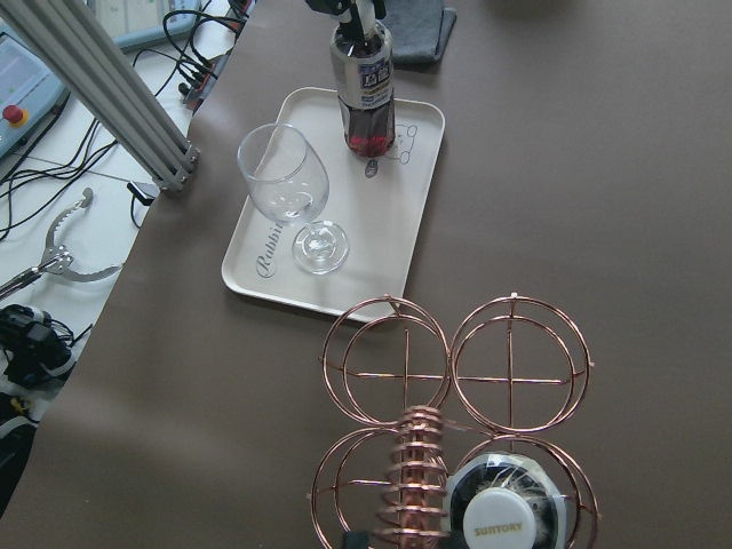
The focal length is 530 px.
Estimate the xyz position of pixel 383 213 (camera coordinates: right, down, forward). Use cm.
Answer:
(2.1, -7.8, 64.5)

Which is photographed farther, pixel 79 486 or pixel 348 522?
pixel 79 486

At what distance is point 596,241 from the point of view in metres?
0.602

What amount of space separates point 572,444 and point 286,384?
30.0 cm

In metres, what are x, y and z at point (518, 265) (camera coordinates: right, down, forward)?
(0.172, -0.013, 0.602)

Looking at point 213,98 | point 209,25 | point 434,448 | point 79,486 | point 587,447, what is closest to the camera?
point 434,448

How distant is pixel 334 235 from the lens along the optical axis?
640mm

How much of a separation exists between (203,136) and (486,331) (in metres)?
0.454

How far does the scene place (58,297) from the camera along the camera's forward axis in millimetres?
761

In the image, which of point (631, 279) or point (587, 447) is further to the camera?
point (631, 279)

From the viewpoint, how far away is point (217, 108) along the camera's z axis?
29.00 inches

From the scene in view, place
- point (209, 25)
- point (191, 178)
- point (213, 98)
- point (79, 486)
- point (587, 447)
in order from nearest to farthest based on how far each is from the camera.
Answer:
point (587, 447), point (79, 486), point (191, 178), point (213, 98), point (209, 25)

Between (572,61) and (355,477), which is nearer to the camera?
(355,477)

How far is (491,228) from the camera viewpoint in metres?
0.623

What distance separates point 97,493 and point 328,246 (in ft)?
1.196

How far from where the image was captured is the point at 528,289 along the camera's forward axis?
23.25 inches

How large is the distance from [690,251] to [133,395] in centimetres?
63.9

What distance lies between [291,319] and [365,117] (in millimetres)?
245

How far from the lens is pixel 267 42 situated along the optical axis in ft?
2.535

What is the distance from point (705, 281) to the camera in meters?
0.571

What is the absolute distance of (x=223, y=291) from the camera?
631mm

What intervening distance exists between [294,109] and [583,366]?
485 mm

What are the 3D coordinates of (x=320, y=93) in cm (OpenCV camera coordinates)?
(-6.2, -25.0, 72.1)
